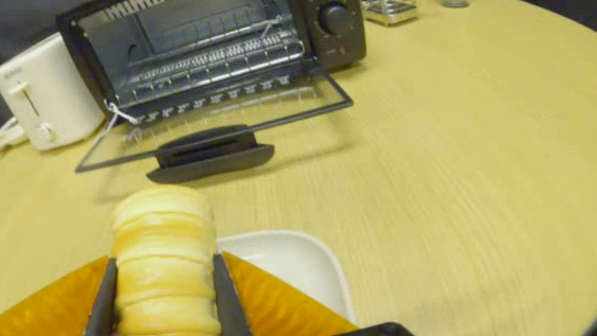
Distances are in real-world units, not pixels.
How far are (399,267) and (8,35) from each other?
93.0cm

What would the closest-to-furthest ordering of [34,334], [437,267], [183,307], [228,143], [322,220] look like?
[34,334] < [183,307] < [437,267] < [322,220] < [228,143]

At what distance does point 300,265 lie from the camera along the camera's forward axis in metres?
0.20

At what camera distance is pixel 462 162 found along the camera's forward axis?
0.25 meters

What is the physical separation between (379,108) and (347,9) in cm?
12.5

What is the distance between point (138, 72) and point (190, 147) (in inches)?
10.20

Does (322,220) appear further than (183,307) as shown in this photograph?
Yes

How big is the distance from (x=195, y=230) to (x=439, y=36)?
1.545ft

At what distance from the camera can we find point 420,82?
14.05 inches

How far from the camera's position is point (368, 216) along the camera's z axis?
0.23 m

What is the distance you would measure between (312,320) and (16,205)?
363 mm

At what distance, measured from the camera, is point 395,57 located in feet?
1.37

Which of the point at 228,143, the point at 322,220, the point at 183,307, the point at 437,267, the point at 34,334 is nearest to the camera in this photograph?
the point at 34,334

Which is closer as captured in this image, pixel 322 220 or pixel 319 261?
pixel 319 261

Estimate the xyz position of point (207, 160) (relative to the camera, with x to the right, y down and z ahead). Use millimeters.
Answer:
(-73, -7, 275)

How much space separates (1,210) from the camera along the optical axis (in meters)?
0.28

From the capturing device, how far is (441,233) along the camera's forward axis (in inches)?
8.03

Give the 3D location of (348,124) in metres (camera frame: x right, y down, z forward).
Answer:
(0.048, -0.044, 0.317)

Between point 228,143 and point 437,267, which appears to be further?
point 228,143

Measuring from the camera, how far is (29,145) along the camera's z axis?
1.369 ft

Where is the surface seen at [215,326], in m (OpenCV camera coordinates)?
(-0.024, 0.065, 0.110)

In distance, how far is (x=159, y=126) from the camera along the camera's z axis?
38.0 cm

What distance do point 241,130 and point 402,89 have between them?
0.623ft
